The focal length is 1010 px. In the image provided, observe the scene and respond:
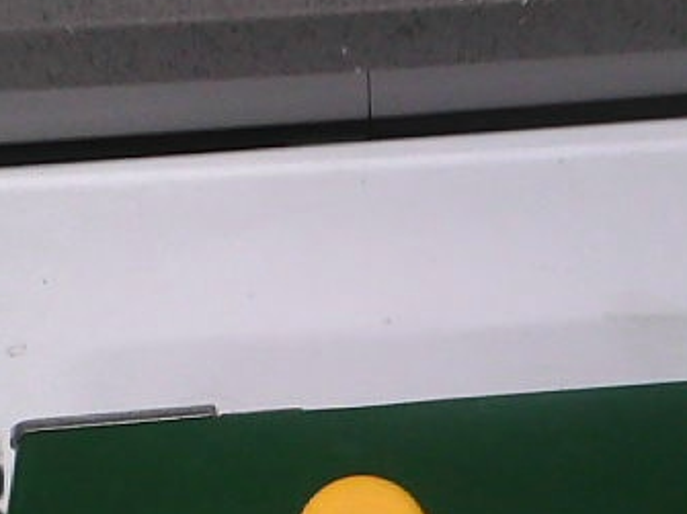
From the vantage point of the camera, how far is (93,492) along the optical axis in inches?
15.16

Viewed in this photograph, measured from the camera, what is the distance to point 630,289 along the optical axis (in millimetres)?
506

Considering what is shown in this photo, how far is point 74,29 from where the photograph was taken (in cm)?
50.7

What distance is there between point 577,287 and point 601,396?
0.387 ft

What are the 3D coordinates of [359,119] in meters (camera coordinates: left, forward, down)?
(-0.009, 0.580, -0.079)

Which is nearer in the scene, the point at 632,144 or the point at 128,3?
the point at 128,3

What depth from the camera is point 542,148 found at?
0.57 meters

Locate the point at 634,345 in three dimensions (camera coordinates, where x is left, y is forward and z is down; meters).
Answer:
(-0.140, 0.485, 0.042)

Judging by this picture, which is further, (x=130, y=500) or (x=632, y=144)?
(x=632, y=144)

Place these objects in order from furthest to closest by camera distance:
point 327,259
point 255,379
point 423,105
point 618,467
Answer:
point 423,105
point 327,259
point 255,379
point 618,467

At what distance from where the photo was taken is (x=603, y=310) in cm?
49.9

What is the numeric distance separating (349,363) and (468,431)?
108 mm

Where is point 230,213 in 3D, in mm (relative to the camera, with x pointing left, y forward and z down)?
(62, 551, -24)

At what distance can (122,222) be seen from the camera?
1.810ft

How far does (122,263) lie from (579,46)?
0.881 feet

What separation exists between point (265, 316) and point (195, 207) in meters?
0.08

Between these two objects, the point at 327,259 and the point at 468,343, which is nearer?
the point at 468,343

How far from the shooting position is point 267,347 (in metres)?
0.50

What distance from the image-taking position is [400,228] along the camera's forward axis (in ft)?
1.77

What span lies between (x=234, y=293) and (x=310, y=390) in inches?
2.87

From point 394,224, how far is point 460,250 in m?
0.04

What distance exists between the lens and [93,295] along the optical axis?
0.52 m

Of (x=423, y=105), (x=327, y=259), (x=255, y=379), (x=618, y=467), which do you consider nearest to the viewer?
(x=618, y=467)
